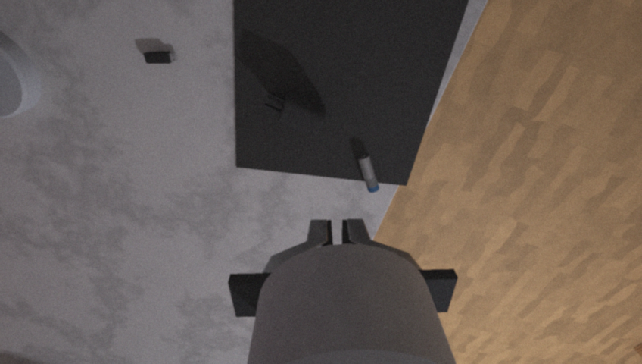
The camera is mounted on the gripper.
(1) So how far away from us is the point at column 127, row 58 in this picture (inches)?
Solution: 12.6
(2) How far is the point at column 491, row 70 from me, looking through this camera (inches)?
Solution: 37.5
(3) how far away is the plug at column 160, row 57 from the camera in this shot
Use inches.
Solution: 12.3
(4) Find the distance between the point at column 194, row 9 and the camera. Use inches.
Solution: 11.7
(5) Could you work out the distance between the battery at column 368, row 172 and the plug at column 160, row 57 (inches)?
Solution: 9.8
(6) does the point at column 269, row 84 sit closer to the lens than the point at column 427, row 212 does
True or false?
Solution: true
